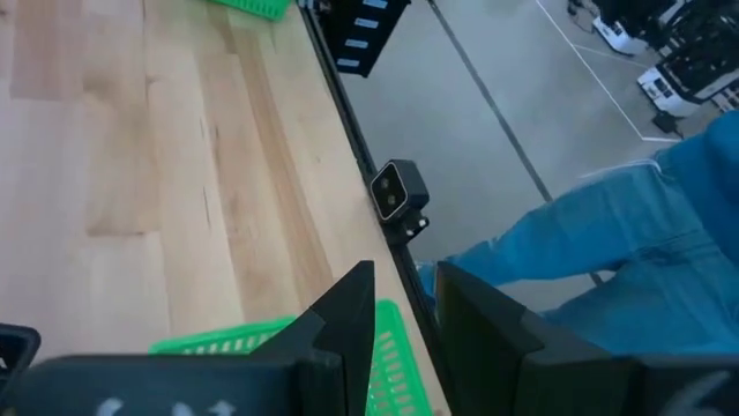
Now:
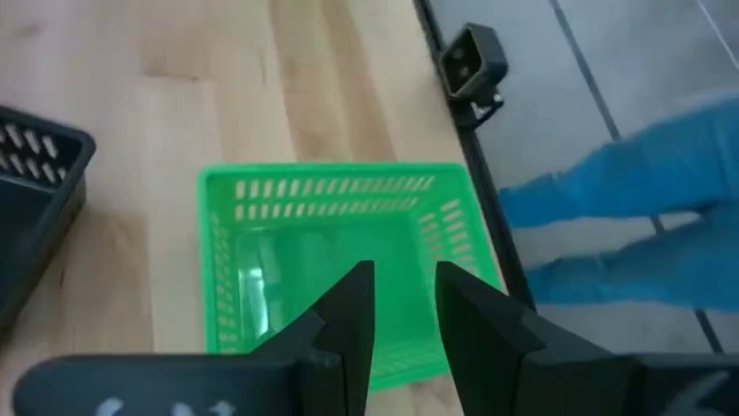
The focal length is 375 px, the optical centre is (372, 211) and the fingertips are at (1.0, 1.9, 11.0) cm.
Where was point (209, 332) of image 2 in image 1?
out of view
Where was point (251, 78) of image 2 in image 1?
[196, 220]
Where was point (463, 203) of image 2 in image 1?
[396, 339]
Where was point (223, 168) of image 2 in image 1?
[172, 342]
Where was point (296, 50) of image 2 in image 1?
[238, 186]
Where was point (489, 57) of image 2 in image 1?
[411, 190]
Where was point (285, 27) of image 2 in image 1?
[228, 167]
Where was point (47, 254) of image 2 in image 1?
out of view
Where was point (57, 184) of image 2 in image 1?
[4, 372]
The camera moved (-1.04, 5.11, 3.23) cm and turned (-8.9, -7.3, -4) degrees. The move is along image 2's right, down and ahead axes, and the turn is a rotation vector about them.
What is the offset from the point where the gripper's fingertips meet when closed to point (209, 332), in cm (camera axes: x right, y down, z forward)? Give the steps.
Same point in image 1: out of view, so can't triangulate
Depth by eye ≈ 15.3 cm
Right of the camera = (x - centre x) · depth / focal length = (209 - 372) · 15.3 / 375 = -6.7 cm
Down from the camera = (y - centre y) · depth / focal length = (332 - 211) · 15.3 / 375 = 4.9 cm
From the fingertips = (right, down, depth) - fingertips = (-6.7, 4.9, 15.3) - (1.0, 1.9, 11.0) = (-7.7, 3.0, 4.3) cm
Would closing now pinch that exact spot? no
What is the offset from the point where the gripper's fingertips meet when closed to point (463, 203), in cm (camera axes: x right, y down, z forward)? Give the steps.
Same point in image 1: (396, 339)
Lens distortion: small
Corrected for the turn = (396, 339) rotated by (8.9, 7.3, 4) degrees = (436, 281)
Parallax in y = 281 - 203 = 78 px
Pixels from centre = 281 - 211 = 70 px
Depth = (focal length · move down - pixels from centre · move ahead) / parallax = (375 · 5.11 - 70 · 3.23) / 78 = (1916.25 - 226.1) / 78 = 1690.15 / 78 = 21.7 cm
Right of the camera = (x - centre x) · depth / focal length = (463 - 372) · 21.7 / 375 = 5.3 cm
Down from the camera = (y - centre y) · depth / focal length = (203 - 211) · 21.7 / 375 = -0.5 cm
From the fingertips = (right, down, depth) - fingertips = (5.3, -0.5, 21.7) - (1.0, 1.9, 11.0) = (4.3, -2.4, 10.7) cm
Would closing now pinch that exact spot? no
